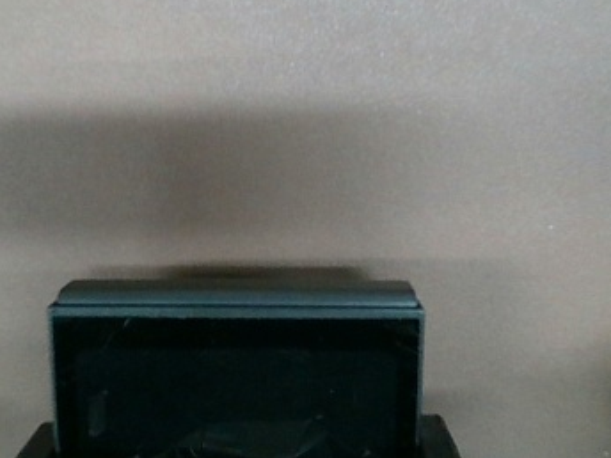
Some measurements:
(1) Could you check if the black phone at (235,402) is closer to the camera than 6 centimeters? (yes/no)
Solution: no
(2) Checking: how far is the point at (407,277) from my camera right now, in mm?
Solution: about 162 millimeters
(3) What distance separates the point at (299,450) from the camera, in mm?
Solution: about 139 millimeters
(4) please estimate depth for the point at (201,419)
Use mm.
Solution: about 136 millimeters
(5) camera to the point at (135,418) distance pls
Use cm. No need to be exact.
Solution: about 14 centimeters
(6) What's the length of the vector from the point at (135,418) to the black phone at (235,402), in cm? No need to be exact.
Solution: about 2 centimeters
